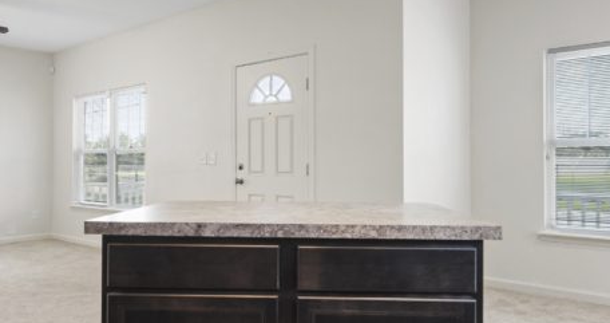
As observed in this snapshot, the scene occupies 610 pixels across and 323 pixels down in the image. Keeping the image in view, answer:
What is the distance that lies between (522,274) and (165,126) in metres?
3.97

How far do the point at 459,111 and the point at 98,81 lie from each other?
4.67 metres

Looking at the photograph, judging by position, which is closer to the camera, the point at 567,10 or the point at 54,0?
the point at 567,10

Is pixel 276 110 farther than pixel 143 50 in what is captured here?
No

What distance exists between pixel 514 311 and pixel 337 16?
269 centimetres

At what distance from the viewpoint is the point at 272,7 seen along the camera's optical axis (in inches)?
180

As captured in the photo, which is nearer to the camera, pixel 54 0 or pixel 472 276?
pixel 472 276

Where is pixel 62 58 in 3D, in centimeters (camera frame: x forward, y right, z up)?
(706, -358, 152)

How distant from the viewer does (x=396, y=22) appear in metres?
3.81

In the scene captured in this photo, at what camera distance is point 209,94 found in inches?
201

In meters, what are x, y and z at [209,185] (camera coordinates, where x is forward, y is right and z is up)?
(5.13, -1.01, -0.25)

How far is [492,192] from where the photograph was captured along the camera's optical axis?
4555 mm

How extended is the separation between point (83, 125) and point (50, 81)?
3.33 ft

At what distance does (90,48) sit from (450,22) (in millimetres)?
4786

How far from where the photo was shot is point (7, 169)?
22.3 ft

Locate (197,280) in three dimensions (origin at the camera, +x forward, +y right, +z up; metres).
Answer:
(1.69, -0.37, -0.41)

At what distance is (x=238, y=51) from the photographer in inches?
190

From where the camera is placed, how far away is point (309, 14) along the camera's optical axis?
431 cm

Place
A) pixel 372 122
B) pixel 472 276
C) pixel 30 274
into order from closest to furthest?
pixel 472 276 → pixel 372 122 → pixel 30 274

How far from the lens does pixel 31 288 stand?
4.25m

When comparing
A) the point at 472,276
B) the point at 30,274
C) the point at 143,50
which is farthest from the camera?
the point at 143,50

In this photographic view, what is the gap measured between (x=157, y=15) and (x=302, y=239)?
459 cm

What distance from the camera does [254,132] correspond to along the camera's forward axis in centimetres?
471
